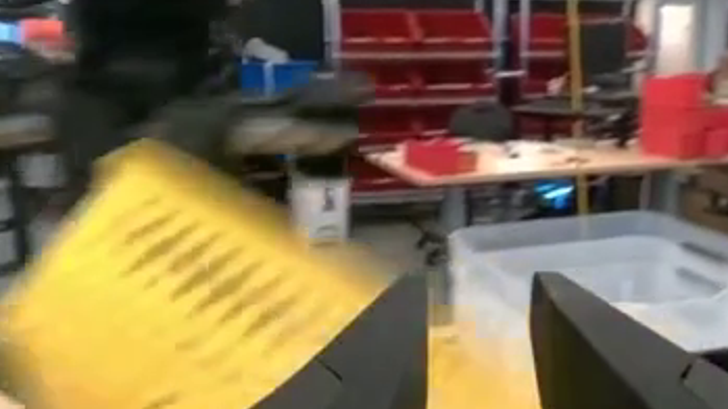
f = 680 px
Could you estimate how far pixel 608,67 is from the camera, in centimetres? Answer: 399.1
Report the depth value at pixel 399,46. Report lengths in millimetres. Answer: 4290
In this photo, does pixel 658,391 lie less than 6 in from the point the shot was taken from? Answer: yes
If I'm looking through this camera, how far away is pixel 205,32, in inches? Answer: 11.0
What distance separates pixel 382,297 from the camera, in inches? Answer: 3.7
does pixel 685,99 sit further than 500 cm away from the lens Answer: no
